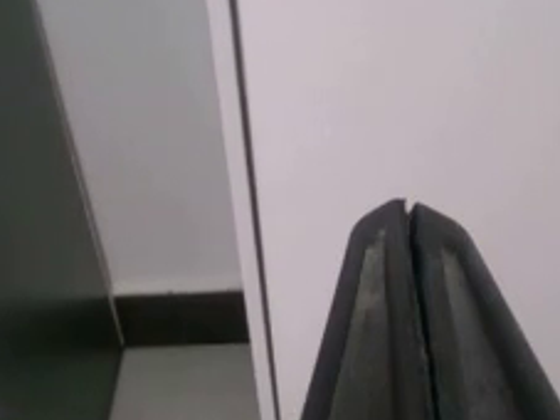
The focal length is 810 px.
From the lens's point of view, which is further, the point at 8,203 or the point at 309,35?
the point at 8,203

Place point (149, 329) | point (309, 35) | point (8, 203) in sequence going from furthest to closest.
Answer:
point (149, 329) > point (8, 203) > point (309, 35)

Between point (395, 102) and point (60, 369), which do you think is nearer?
point (395, 102)

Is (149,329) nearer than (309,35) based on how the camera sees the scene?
No

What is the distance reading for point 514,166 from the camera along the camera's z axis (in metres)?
0.395

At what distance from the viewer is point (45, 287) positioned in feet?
2.018

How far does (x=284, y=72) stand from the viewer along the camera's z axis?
36.9cm

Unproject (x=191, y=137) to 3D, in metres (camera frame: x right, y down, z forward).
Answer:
(-0.075, -0.060, 0.701)

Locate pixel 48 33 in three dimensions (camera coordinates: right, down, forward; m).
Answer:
(-0.176, -0.133, 0.648)

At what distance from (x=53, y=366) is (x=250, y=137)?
31.6 cm

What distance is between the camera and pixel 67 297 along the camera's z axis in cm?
66.0

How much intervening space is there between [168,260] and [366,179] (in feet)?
1.359

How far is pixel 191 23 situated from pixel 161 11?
0.077ft

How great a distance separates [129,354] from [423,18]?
0.554 metres

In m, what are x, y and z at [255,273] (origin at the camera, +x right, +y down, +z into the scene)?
(-0.013, 0.034, 0.437)

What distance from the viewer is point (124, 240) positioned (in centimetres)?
76.9

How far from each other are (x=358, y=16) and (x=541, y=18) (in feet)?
0.257

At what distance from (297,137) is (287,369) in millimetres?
160

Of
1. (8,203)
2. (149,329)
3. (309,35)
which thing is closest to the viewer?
(309,35)

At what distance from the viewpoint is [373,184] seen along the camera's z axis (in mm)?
403

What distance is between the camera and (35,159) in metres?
0.604

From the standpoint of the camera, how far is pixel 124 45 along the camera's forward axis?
2.144 feet

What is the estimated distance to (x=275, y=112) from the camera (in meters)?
0.380
